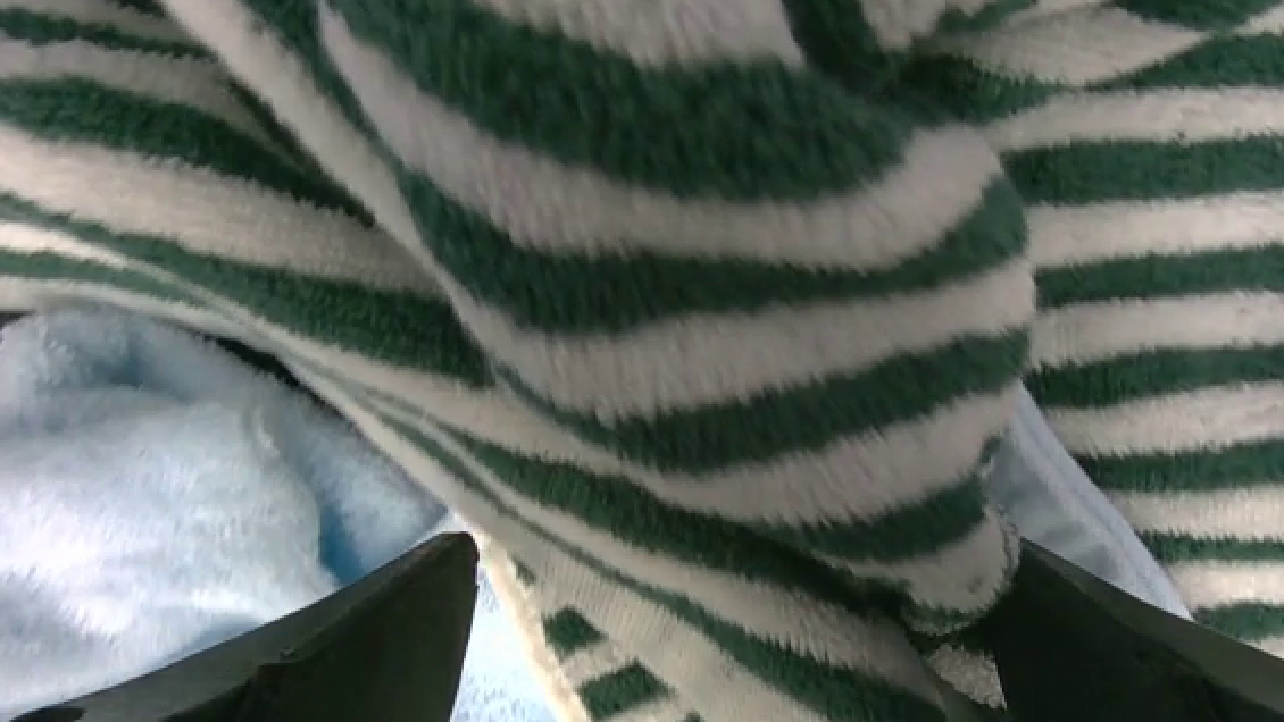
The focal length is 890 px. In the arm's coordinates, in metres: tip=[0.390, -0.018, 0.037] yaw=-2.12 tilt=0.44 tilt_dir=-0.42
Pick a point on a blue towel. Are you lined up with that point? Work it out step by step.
Blue towel: at (185, 500)
Spot straight below the gripper: (725, 556)
Offset right in the image ≈ -0.085 m
Offset up in the image ≈ 0.012 m
Image right, in the arm's axes = (cos(yaw), sin(yaw)) = (cos(-2.12), sin(-2.12)) = (-0.522, -0.853)
Image up, in the arm's axes = (-sin(yaw), cos(yaw)) = (0.853, -0.522)
Move = offset right × image right + offset up × image up = -0.085 × (-0.522, -0.853) + 0.012 × (0.853, -0.522) = (0.055, 0.066) m
New position = tip + move = (0.390, -0.018) + (0.055, 0.066) = (0.445, 0.048) m
Length of the move = √(0.055² + 0.066²) = 0.086 m
Lined up (within 0.02 m)? 0.086 ≥ 0.02, so no
